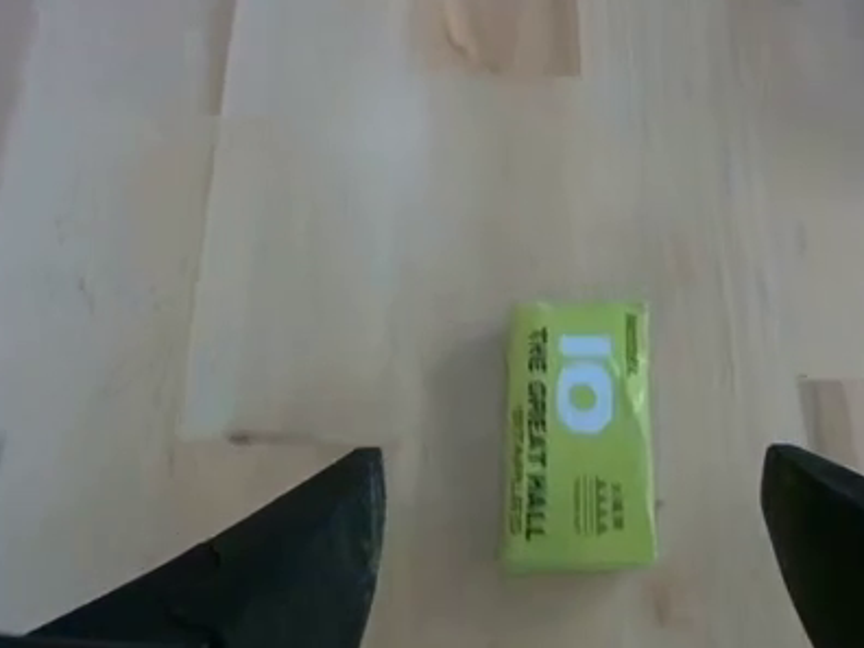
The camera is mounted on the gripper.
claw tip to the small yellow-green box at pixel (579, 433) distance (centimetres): 2.5
